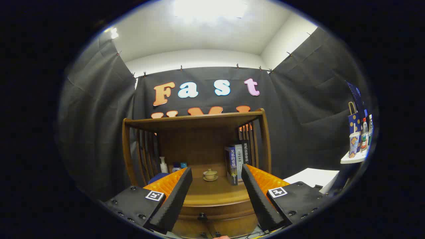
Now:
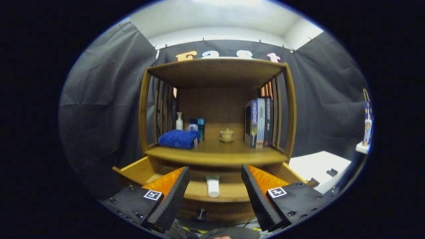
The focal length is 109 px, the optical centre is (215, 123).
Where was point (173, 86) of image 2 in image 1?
[152, 132]
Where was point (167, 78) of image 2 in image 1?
[146, 128]
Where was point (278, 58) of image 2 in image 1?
[255, 84]
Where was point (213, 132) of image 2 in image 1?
[197, 172]
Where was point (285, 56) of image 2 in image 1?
[261, 80]
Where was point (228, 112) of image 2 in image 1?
[208, 153]
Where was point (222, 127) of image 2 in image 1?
[205, 167]
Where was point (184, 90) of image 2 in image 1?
[164, 135]
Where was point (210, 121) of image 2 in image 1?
[193, 163]
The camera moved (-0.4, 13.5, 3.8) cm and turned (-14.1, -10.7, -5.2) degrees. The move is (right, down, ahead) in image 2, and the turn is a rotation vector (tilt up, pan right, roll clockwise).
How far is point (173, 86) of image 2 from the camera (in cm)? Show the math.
In image 1: (152, 132)
Lens distortion: too large to triangulate
Depth by eye ~ 61.1 cm
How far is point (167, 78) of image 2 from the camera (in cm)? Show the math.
In image 1: (146, 128)
Lens distortion: too large to triangulate
Depth by eye ~ 45.9 cm
